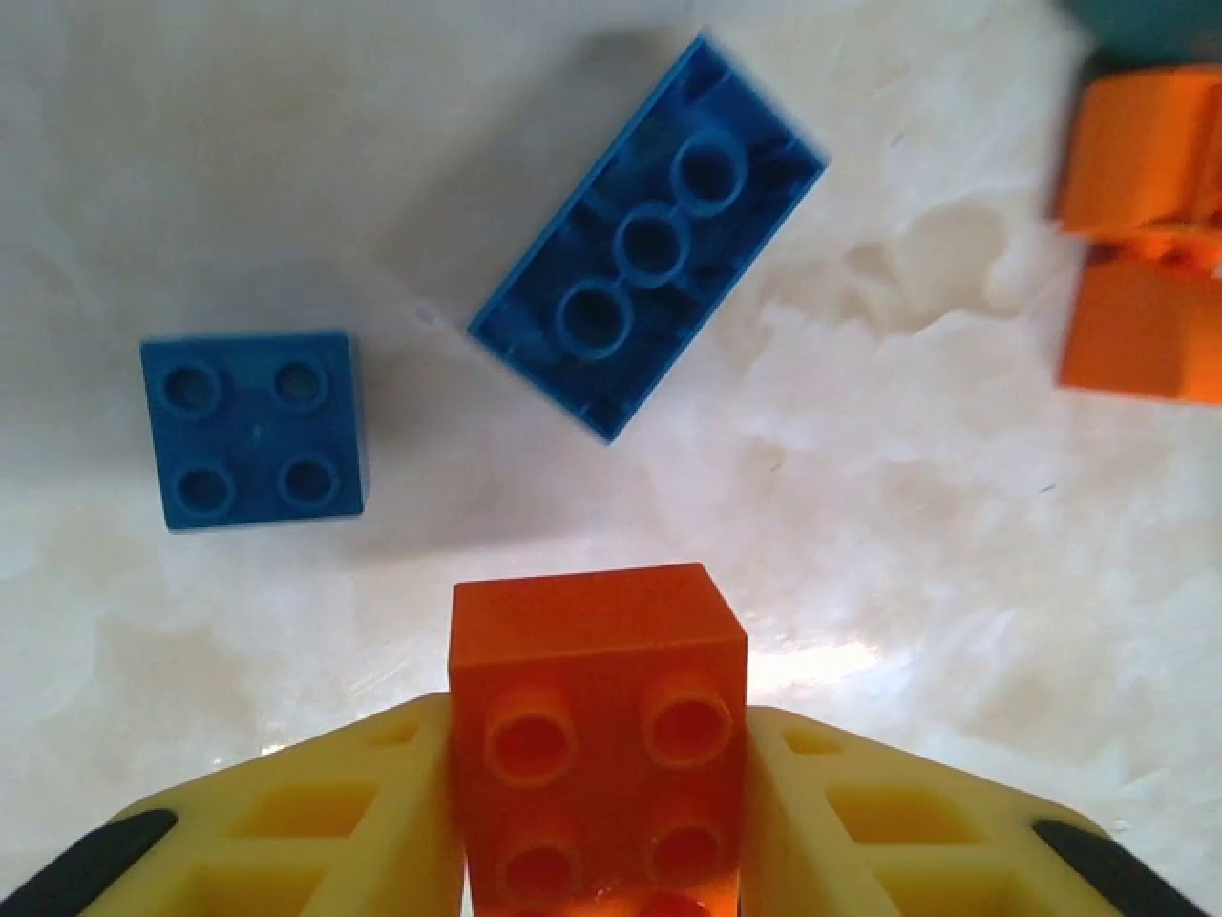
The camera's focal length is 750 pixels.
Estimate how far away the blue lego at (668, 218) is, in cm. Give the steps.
Physical span ≈ 6.2 cm
Edge pixels: (538, 385), (762, 100)
Span in pixels = √((762 − 538)² + (385 − 100)²) = 362 px
Distance = focal length × physical span / span in pixels = 750 × 6.2 / 362 = 12.8 cm
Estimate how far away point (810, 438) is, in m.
0.166
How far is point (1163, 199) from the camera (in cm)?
15.2
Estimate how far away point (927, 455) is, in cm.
17.3
